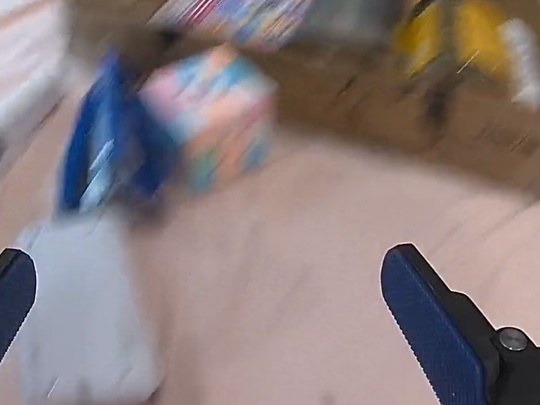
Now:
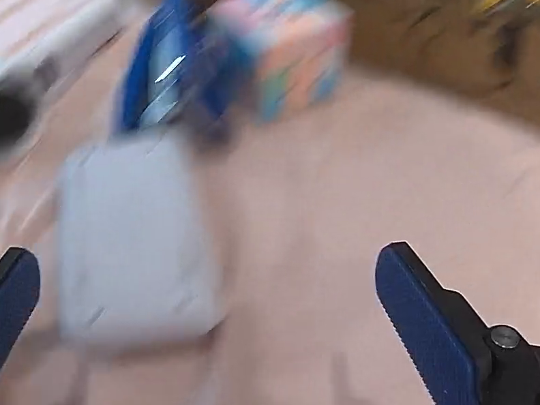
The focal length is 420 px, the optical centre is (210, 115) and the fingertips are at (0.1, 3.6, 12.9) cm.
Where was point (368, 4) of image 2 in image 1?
[292, 76]
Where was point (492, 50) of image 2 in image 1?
[420, 112]
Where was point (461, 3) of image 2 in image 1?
[386, 70]
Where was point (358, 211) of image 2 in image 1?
[289, 275]
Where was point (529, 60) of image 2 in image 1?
[459, 119]
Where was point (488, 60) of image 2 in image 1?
[417, 121]
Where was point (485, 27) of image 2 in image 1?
[412, 92]
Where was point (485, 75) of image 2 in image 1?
[416, 134]
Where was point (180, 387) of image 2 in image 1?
out of view
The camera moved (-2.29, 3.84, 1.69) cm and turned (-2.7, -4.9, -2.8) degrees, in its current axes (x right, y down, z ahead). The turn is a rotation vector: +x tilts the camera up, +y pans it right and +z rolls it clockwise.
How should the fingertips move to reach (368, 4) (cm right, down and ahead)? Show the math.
Same point in image 1: (292, 76)
Lens distortion: too large to triangulate
Depth by eye ≈ 28.5 cm
Right of the camera ≈ 11.6 cm
Down from the camera ≈ -8.2 cm
From the fingertips = (right, down, depth) − fingertips = (11.6, -8.2, 28.5) − (0.1, 3.6, 12.9) = (11.5, -11.8, 15.6) cm
Would closing now pinch that exact spot? no
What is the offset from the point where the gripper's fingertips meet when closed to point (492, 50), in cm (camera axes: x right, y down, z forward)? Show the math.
Same point in image 1: (420, 112)
Lens distortion: too large to triangulate
Depth by eye ≈ 24.6 cm
Right of the camera ≈ 20.0 cm
Down from the camera ≈ -4.6 cm
From the fingertips = (right, down, depth) − fingertips = (20.0, -4.6, 24.6) − (0.1, 3.6, 12.9) = (19.9, -8.2, 11.7) cm
Would closing now pinch that exact spot? no
